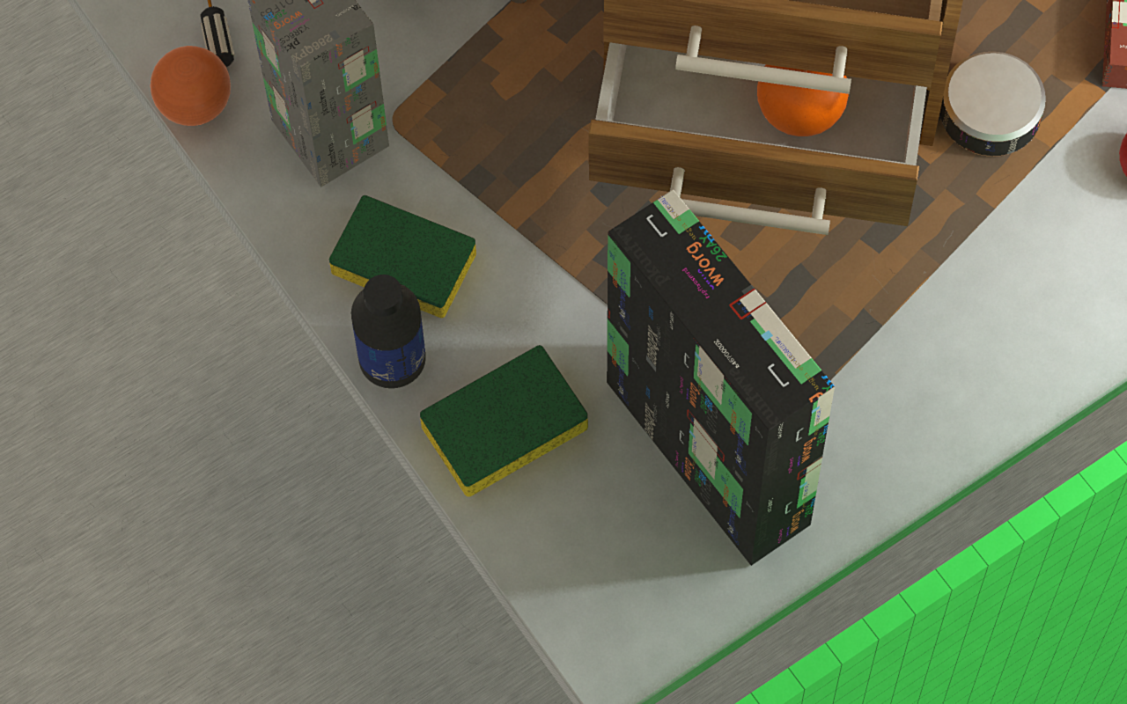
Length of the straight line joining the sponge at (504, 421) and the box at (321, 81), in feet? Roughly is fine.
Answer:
1 foot
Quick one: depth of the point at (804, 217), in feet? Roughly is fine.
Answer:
8 feet
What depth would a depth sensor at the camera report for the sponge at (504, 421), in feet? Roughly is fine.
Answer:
8 feet
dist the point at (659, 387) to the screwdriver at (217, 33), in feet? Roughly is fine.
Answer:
2 feet
